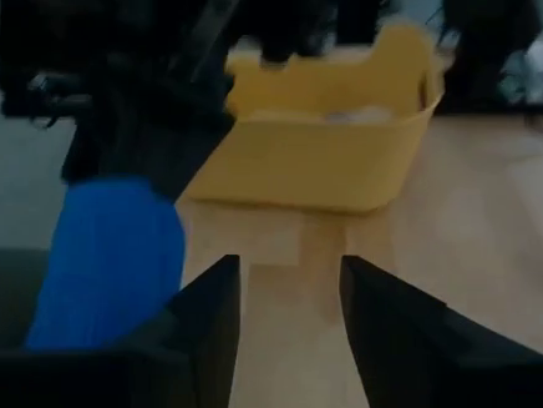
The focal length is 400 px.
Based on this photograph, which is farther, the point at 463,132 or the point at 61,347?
the point at 463,132

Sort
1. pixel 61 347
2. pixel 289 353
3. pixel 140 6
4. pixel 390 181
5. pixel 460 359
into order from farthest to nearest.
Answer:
pixel 390 181
pixel 289 353
pixel 140 6
pixel 61 347
pixel 460 359

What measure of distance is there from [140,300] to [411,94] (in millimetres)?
371

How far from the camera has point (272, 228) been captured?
0.393m

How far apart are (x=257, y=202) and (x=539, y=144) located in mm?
316

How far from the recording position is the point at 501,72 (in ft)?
1.533

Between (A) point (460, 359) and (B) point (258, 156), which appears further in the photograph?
(B) point (258, 156)

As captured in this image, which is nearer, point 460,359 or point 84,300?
point 460,359

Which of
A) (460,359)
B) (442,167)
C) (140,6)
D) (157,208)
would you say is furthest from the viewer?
(442,167)

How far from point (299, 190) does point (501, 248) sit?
18.4 centimetres

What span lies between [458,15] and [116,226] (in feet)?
1.448

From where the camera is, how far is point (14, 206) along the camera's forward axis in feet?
4.896

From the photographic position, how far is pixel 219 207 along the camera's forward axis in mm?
416

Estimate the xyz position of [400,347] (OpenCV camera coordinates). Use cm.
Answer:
(2.3, 2.5, 7.2)

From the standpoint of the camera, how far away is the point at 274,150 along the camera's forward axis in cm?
33.7

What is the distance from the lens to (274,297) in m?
0.342

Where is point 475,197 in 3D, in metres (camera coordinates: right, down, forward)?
(0.199, -0.006, 0.403)

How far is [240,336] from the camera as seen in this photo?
32.0 cm

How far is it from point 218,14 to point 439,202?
32.3 centimetres

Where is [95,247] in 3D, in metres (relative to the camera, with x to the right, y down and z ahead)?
(-0.059, 0.015, 0.132)

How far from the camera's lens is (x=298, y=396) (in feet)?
0.940

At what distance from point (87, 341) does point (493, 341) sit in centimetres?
10.5

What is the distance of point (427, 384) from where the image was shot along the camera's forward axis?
0.063 metres
